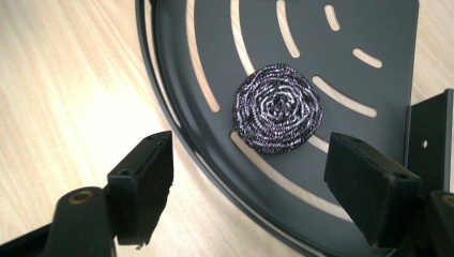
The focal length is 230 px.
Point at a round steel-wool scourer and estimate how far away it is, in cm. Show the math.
Position in the image: (276, 109)
Edge pixels: (240, 136), (310, 84)
Size in the image = √((310 - 240)² + (136 - 84)²) = 87 px
Physical size ≈ 5.8 cm
Distance from the camera = focal length × physical size / size in the image = 230 × 5.8 / 87 = 15.3 cm
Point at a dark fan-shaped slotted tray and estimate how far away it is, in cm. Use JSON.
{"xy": [377, 21], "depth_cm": 19.3}
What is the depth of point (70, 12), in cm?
22.2
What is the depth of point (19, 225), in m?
0.193
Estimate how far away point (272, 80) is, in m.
0.153
